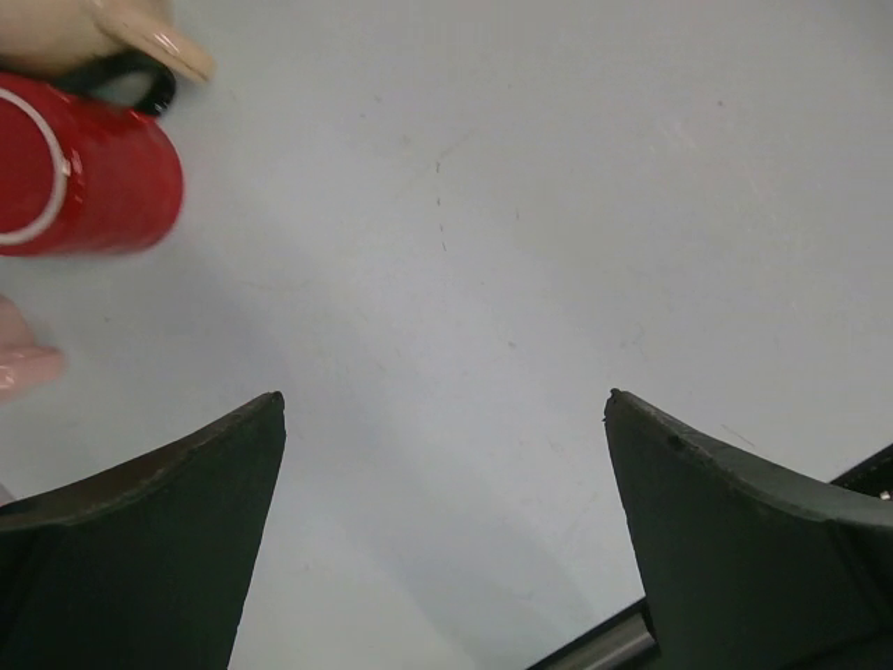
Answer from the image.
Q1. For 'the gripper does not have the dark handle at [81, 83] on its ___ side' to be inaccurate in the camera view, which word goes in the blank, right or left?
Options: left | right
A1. left

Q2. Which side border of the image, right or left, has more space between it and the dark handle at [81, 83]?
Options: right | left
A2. right

